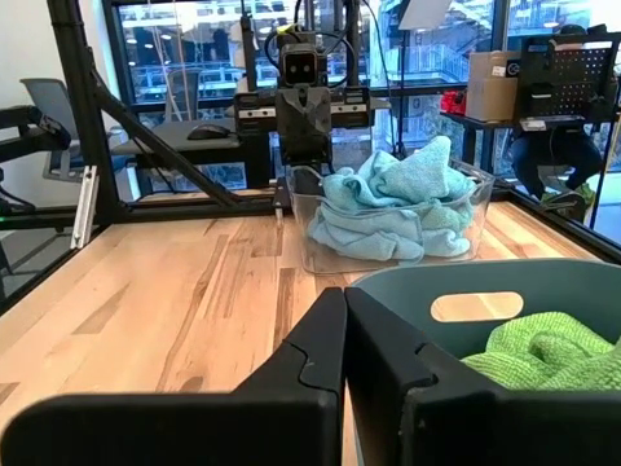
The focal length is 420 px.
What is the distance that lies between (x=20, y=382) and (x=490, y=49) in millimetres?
4070

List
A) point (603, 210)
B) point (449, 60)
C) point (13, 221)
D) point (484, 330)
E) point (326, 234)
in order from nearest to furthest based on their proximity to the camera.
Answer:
point (484, 330), point (326, 234), point (13, 221), point (603, 210), point (449, 60)

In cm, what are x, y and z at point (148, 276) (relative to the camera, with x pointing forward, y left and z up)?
(55.5, 21.6, -5.7)

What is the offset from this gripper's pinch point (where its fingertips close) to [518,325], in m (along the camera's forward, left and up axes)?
(0.137, -0.112, -0.036)

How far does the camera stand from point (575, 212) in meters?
0.664

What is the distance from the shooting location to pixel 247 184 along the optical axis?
1.216m

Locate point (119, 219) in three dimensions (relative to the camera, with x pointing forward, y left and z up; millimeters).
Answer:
(763, 350, 25)

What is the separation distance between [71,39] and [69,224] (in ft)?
1.042

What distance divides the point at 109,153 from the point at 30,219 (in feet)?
0.667

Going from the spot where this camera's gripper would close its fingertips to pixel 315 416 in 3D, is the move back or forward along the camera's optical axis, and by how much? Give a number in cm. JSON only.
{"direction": "back", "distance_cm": 7.5}

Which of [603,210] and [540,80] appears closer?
[540,80]

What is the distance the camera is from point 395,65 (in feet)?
12.100

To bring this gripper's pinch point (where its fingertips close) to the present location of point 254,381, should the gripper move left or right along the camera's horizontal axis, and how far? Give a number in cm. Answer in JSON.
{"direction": "left", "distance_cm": 1.8}

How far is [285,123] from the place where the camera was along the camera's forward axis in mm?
546

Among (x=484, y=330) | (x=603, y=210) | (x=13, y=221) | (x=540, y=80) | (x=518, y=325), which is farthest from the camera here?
(x=603, y=210)

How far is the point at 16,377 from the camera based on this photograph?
0.374m

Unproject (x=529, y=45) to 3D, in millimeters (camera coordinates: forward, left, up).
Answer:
(2136, -1123, 958)

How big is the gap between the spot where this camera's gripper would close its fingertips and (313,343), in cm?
3.7

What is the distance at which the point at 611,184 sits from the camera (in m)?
3.638

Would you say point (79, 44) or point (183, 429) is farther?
point (79, 44)

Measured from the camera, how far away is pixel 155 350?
0.403 m

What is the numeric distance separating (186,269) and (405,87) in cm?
354.4

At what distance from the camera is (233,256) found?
600mm

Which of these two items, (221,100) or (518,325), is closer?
(518,325)

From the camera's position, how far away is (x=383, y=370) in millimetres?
69

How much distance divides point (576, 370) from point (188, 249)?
1.797 ft

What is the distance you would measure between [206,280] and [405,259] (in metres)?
0.254
